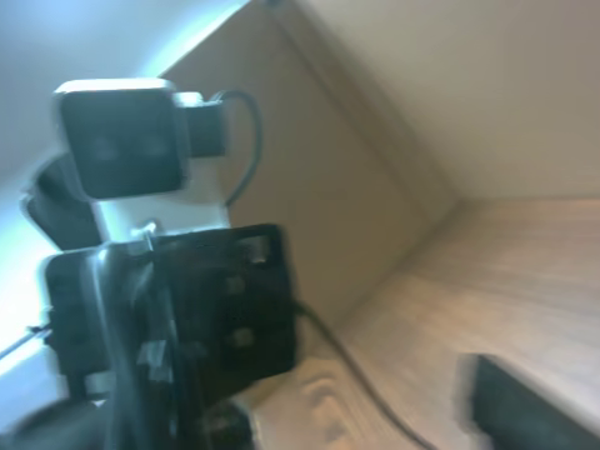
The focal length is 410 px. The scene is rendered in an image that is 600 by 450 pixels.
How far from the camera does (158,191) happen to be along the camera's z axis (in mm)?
175

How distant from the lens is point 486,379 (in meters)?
0.084

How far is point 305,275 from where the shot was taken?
3.417 feet

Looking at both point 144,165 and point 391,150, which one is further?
point 391,150

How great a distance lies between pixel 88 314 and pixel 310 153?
900mm

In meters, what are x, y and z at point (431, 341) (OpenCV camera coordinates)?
(0.244, 0.216, 0.730)

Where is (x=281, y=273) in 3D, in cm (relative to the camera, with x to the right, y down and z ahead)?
(-0.8, 2.3, 19.7)

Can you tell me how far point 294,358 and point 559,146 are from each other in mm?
716

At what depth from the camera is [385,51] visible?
892 mm

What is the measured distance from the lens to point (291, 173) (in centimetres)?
103.4

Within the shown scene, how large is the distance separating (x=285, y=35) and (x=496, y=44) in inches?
21.61

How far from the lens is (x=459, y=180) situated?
41.01 inches

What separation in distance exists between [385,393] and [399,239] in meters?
0.461

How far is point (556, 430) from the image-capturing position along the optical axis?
6.0cm

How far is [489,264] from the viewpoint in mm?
786

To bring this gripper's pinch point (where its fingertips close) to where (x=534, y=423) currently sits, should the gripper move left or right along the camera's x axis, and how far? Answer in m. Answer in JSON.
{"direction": "right", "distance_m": 0.032}

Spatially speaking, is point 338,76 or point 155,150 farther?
point 338,76

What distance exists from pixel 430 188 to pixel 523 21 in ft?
1.783

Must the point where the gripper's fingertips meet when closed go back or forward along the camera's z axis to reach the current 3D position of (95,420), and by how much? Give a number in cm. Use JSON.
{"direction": "back", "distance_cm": 2.9}

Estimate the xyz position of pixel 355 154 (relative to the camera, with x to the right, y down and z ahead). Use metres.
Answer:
(0.147, -0.185, 1.054)

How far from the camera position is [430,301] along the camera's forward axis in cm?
83.5

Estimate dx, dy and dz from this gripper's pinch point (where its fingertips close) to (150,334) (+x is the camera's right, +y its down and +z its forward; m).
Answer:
(-0.047, -0.006, 0.015)

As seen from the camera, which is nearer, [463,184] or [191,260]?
[191,260]

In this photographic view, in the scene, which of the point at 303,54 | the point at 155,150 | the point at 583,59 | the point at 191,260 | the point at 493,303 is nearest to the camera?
the point at 191,260

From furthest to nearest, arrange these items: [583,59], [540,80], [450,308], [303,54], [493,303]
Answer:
[303,54] → [450,308] → [493,303] → [540,80] → [583,59]

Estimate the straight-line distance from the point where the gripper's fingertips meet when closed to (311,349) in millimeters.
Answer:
999

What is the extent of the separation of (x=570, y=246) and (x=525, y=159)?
0.688ft
